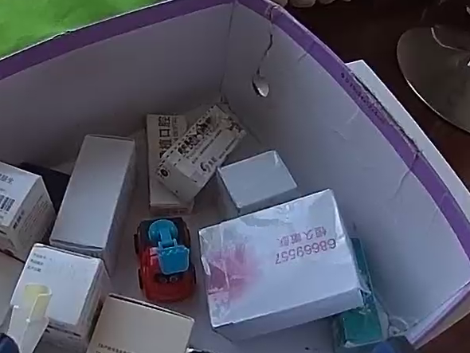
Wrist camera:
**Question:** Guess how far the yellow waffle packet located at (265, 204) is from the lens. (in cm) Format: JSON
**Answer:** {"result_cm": null}

**Question:** Is the width of the pink-printed white box located at (273, 264) above 5 centimetres? Format: JSON
**Answer:** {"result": true}

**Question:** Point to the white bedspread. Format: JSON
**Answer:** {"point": null}

**Question:** Is there a purple-edged cardboard box in this image? Format: JSON
**Answer:** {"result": true}

